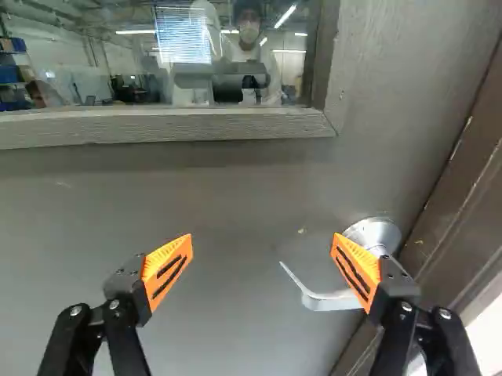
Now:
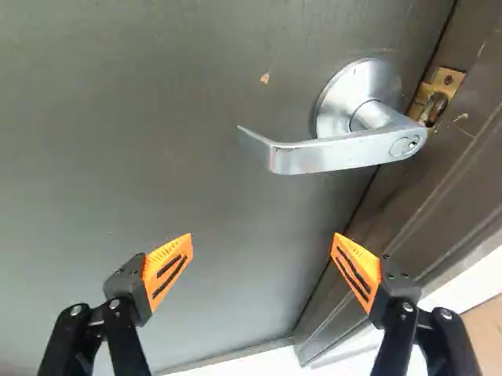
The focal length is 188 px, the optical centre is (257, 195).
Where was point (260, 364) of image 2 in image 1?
out of view
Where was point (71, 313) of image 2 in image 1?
on the gripper
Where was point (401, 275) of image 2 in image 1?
on the gripper
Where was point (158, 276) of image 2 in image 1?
on the gripper
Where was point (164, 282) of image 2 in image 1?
on the gripper
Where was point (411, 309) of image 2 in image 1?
on the gripper
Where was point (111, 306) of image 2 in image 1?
on the gripper
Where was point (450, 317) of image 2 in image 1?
on the gripper
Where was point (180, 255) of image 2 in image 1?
on the gripper
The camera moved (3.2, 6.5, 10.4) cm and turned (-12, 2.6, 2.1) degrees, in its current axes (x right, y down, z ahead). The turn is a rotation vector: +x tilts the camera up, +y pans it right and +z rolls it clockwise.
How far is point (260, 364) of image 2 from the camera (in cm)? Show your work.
Same point in image 1: out of view, so can't triangulate
Depth by eye ≈ 72.9 cm
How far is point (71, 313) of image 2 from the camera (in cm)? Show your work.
Same point in image 1: it moves with the camera, so can't triangulate
Depth by eye ≈ 9.7 cm
